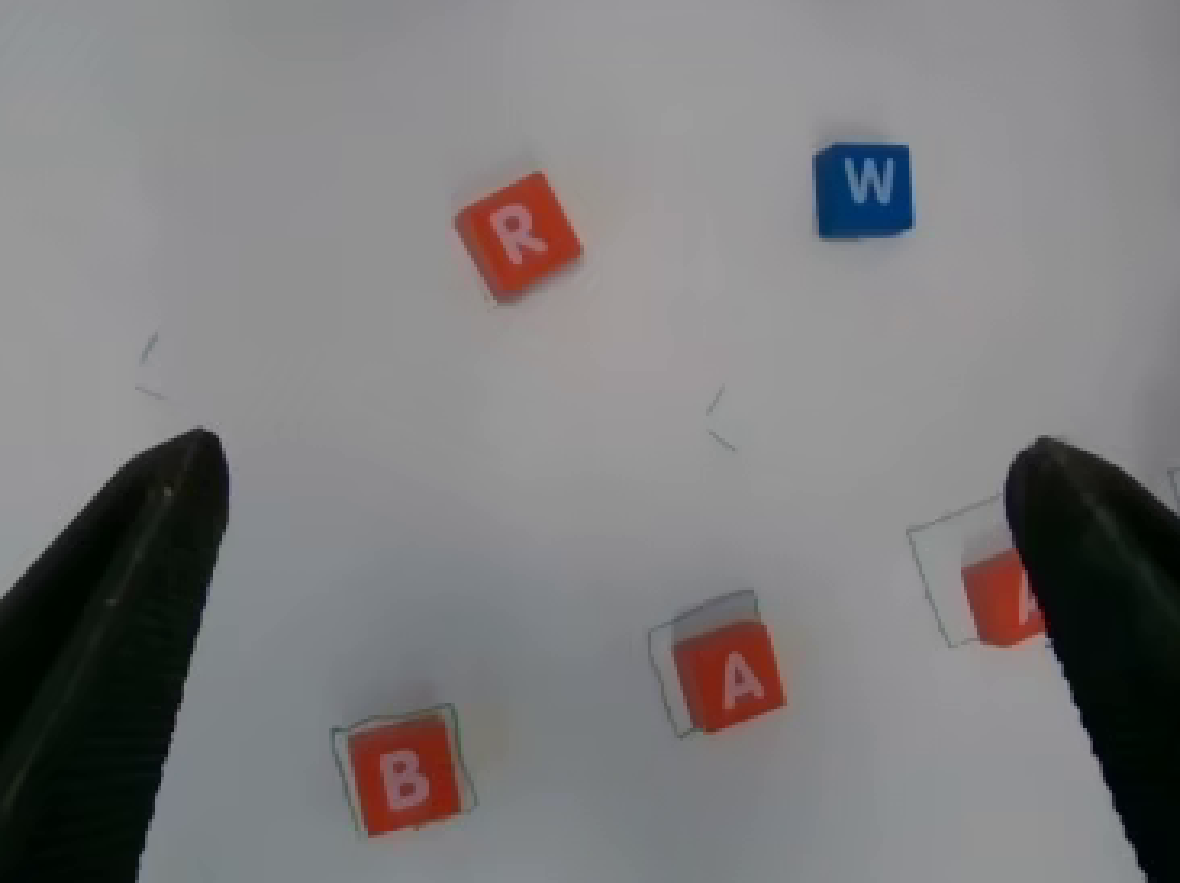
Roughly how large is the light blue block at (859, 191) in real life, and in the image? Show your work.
Physical size ≈ 3.3 cm
Edges: (817, 191), (910, 191)
Apparent size = 910 − 817 = 93 px
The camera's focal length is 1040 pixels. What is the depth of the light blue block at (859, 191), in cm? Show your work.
Depth = focal length × physical size / apparent size = 1040 × 3.3 / 93 = 36.9 cm
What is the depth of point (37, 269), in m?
0.30
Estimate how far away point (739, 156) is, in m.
0.36
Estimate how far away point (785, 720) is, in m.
0.37
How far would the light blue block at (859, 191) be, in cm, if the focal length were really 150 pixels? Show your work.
Depth = focal length × physical size / apparent size = 150 × 3.3 / 93 = 5.3 cm
